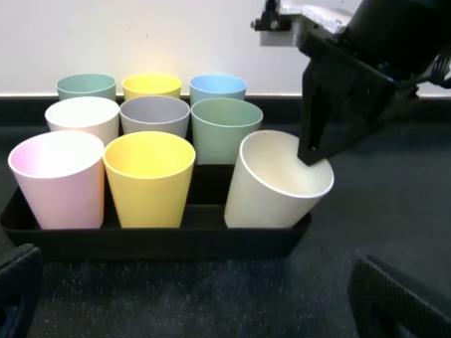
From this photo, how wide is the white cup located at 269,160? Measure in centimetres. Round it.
7
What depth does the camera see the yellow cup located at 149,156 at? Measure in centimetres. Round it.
30
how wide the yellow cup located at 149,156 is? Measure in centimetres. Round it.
6
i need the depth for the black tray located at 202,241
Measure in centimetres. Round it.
27
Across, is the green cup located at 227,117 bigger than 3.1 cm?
Yes.
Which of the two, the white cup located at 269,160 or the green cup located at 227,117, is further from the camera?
green cup
